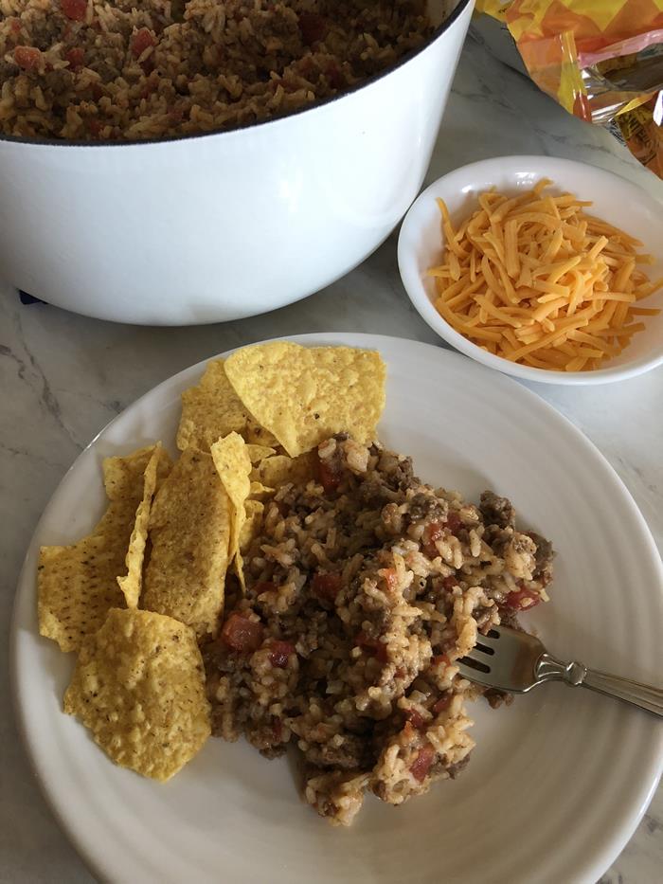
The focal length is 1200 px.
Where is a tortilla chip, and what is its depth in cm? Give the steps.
Pixel: (92, 559)
Edges: (56, 640), (151, 445)
Apparent size = sqrt((151 - 56)^2 + (640 - 445)^2) = 217 px
Physical size: about 8.5 cm
Distance from the camera = focal length * physical size / apparent size = 1200 * 8.5 / 217 = 47.0 cm
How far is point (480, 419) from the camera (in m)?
0.515
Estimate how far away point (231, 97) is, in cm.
49.8
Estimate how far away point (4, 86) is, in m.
0.494
